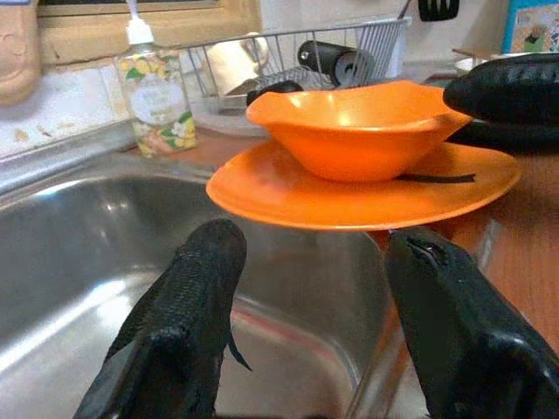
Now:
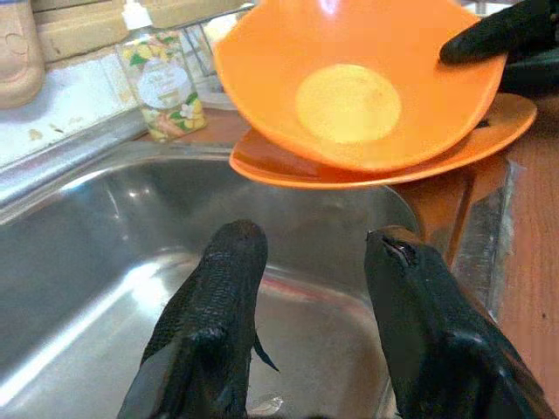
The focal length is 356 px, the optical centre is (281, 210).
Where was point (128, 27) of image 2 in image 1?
[130, 41]
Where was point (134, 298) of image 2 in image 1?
[99, 314]
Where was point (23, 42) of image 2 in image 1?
[21, 43]
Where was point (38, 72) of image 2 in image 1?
[33, 75]
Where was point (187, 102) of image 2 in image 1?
[180, 121]
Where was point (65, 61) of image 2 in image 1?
[63, 66]
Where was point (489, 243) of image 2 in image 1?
hidden
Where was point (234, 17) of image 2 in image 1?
[239, 43]
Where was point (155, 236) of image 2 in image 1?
[129, 252]
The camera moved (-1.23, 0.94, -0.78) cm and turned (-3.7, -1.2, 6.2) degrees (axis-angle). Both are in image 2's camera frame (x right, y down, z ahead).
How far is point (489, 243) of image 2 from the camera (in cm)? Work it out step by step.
Same point in image 1: hidden, so can't triangulate
Depth by eye: about 18.1 cm
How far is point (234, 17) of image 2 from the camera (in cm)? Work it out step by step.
Same point in image 1: (239, 43)
Lens distortion: small
Corrected for the turn = (239, 43) rotated by (3.7, 1.2, -6.2) degrees = (226, 20)
Disparity in x = 226 - 234 = -8 px, too small to triangulate
Depth by eye: about 53.7 cm
